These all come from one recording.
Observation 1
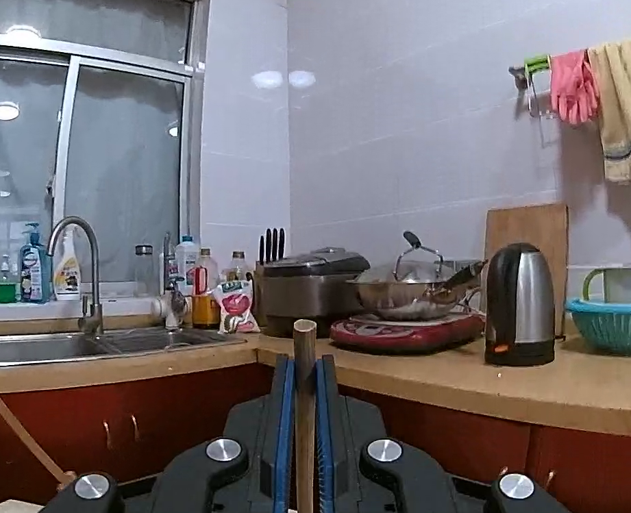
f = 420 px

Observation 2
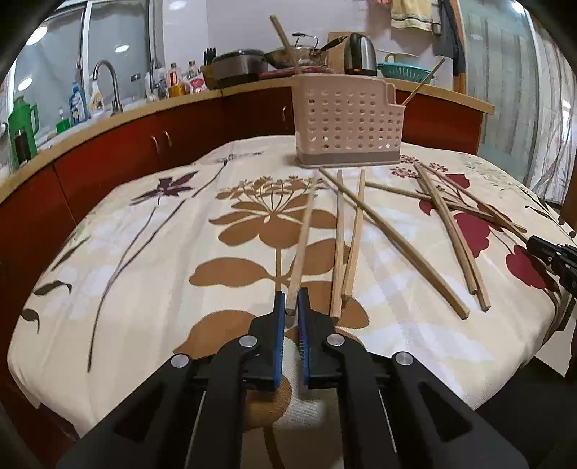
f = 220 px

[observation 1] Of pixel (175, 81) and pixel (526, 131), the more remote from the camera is pixel (175, 81).
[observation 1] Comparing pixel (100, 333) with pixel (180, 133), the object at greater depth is pixel (180, 133).
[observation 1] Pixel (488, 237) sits one hundred sixteen centimetres from the camera.
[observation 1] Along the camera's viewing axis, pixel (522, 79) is one hundred four centimetres out.
